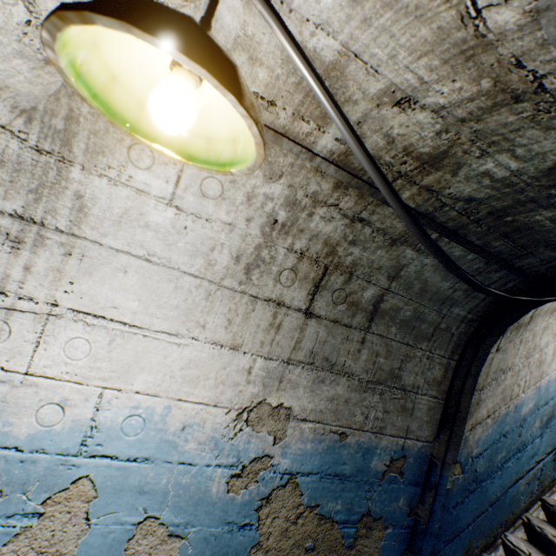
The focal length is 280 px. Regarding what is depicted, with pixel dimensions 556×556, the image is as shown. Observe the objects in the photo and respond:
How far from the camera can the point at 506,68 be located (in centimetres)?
73

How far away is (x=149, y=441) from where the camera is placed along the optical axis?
1.48 m

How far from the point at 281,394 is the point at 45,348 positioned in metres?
1.26

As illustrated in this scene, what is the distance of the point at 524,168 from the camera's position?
1.11 meters

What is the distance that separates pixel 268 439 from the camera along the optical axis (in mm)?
1716

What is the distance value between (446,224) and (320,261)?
29.0 inches

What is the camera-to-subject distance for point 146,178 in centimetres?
133

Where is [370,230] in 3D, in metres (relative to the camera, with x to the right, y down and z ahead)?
(0.54, -0.28, 1.63)

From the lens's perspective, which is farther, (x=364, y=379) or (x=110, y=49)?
(x=364, y=379)

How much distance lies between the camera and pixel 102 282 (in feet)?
4.52

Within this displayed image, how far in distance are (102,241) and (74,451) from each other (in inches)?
40.6

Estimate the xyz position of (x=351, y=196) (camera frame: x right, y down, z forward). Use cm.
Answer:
(39, -43, 146)

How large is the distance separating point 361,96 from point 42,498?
7.34ft

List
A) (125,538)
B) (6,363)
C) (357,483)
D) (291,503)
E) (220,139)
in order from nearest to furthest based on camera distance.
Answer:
(220,139)
(6,363)
(125,538)
(291,503)
(357,483)

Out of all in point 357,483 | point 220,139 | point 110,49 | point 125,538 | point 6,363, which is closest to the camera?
point 110,49

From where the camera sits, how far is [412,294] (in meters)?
1.95

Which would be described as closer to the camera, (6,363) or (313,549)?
(6,363)

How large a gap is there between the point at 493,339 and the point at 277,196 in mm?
2093

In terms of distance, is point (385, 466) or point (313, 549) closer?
point (313, 549)

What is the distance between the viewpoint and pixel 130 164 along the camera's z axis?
50.9 inches

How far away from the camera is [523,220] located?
1438 millimetres

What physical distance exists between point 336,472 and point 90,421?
1553mm

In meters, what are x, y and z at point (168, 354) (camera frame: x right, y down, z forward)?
(-0.59, 0.41, 1.50)
